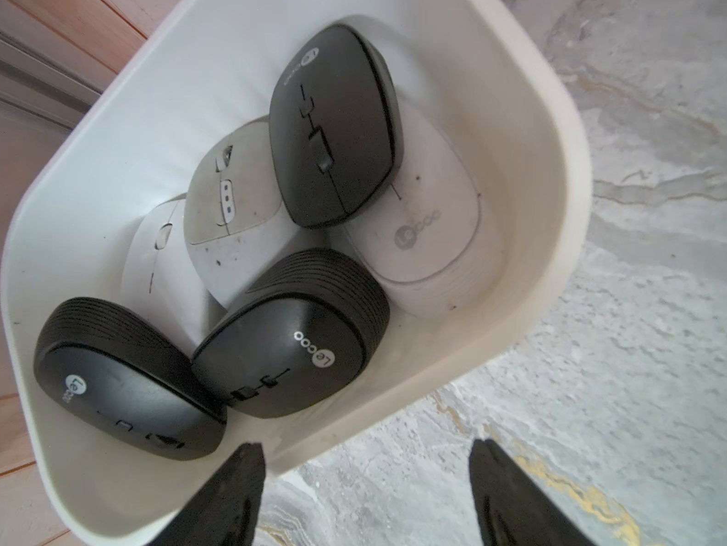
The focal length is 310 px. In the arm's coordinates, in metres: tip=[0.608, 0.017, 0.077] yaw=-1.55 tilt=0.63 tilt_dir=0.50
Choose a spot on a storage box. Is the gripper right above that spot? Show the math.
Storage box: at (571, 152)
Where the gripper would land: (406, 394)
Offset right in the picture ~ 0.057 m
Offset up in the picture ~ 0.078 m
Picture right, in the arm's axes = (cos(yaw), sin(yaw)) = (cos(-1.55), sin(-1.55)) = (0.021, -1.000)
Picture up, in the arm's axes = (-sin(yaw), cos(yaw)) = (1.000, 0.021)
Move = offset right * picture right + offset up * picture up = 0.057 * (0.021, -1.000) + 0.078 * (1.000, 0.021) = (0.079, -0.055) m
New position = tip + move = (0.608, 0.017) + (0.079, -0.055) = (0.687, -0.038) m
Distance to move = sqrt(0.079**2 + (-0.055)**2) = 0.096 m
Lined up (within 0.02 m)? 0.096 >= 0.02, so no
